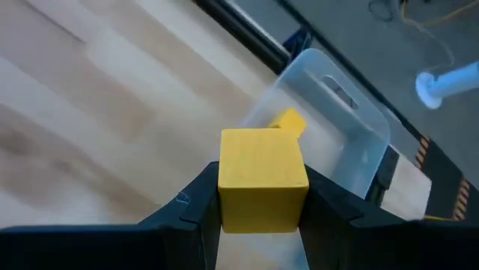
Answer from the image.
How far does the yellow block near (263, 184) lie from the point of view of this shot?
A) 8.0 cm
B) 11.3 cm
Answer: A
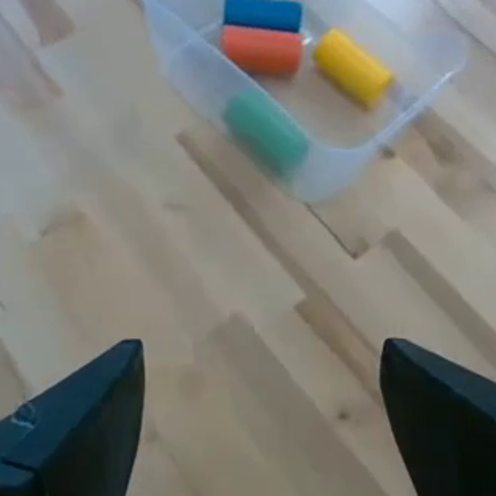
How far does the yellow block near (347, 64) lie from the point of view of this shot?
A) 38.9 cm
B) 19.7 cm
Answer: A
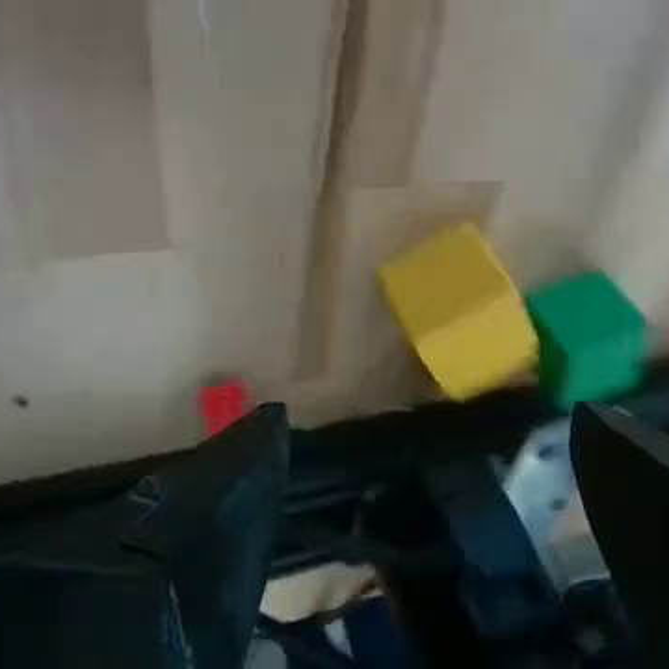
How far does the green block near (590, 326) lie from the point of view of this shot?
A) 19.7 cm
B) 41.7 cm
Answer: A
